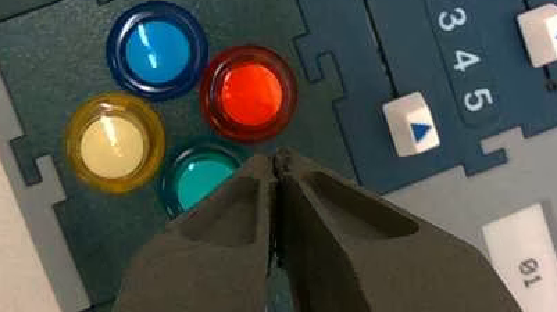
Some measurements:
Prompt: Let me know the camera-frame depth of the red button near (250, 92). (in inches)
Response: 8

